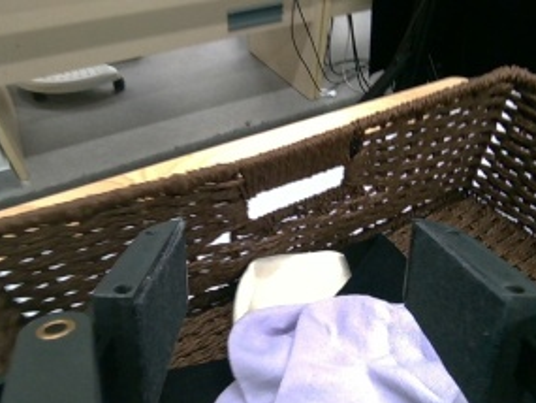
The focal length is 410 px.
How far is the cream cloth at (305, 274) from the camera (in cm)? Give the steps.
True size ≈ 8.3 cm
Opposite edges: (236, 293), (347, 264)
Size in the image = √((347 - 236)² + (293 - 264)²) = 115 px
Distance = focal length × true size / size in the image = 410 × 8.3 / 115 = 29.6 cm
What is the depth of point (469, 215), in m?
0.35
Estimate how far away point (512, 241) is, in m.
0.33
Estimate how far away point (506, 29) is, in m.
1.29
